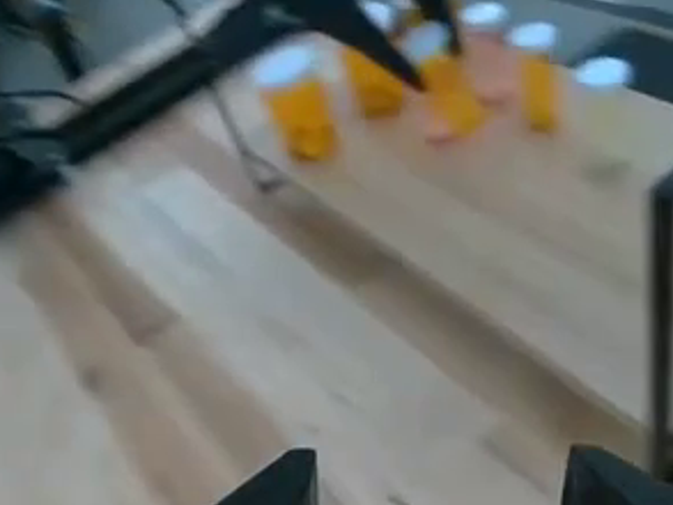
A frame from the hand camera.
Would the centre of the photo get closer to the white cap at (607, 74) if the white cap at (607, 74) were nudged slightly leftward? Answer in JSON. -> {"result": "yes"}
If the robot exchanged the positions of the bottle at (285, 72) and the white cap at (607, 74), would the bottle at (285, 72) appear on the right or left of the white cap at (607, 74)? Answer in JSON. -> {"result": "right"}
